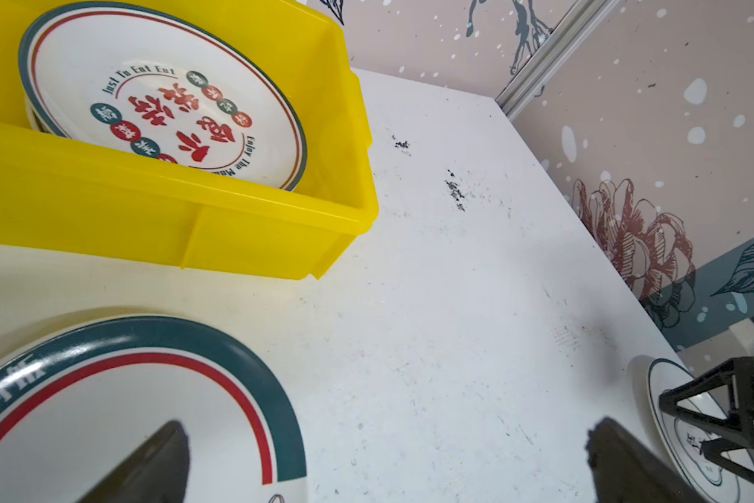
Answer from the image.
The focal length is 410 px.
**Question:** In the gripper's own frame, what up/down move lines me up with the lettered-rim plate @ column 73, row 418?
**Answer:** 4 in down

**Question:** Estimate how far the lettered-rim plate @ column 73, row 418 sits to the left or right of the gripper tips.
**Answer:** 6 in to the left

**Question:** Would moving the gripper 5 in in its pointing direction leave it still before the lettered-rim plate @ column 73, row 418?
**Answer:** no

